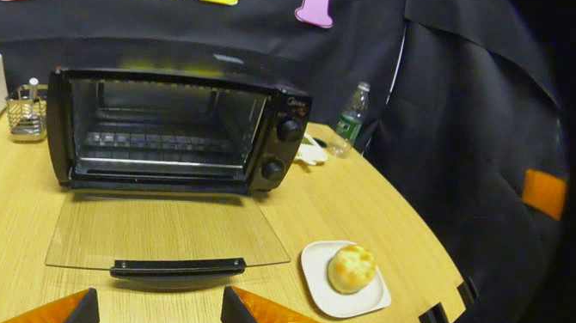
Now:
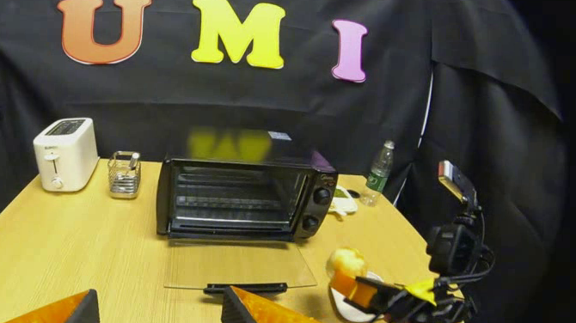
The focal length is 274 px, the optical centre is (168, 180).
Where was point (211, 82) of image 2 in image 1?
[150, 16]
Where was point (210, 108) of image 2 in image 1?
[145, 44]
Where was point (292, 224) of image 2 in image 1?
[248, 170]
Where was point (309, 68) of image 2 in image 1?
[269, 8]
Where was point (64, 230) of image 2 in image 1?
out of view
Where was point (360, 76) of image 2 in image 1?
[327, 22]
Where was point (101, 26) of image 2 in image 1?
out of view
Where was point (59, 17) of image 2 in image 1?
out of view
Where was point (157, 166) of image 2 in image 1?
hidden
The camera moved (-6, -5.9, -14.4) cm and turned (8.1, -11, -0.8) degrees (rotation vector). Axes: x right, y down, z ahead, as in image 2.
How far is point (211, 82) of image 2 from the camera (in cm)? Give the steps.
In image 1: (150, 16)
Lens distortion: too large to triangulate
Depth by eye: about 82.0 cm
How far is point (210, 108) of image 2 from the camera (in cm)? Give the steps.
In image 1: (145, 44)
Lens distortion: too large to triangulate
Depth by eye: about 85.8 cm
